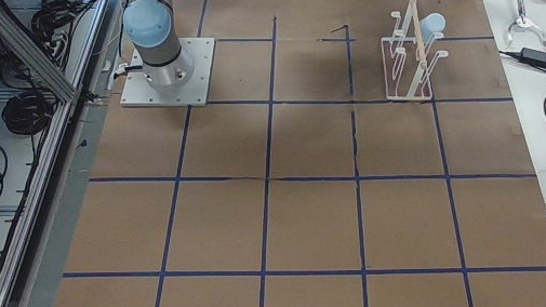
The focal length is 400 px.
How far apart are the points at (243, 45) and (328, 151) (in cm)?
45.9
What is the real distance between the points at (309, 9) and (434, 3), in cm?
42.8
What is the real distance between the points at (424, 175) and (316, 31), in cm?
58.0
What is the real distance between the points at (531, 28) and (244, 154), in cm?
108.9
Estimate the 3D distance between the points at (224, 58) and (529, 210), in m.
0.960
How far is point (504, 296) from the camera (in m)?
0.914
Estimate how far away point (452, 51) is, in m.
1.265
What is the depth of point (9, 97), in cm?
194.4
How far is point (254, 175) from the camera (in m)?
1.068
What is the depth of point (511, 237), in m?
0.978
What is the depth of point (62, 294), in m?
0.922
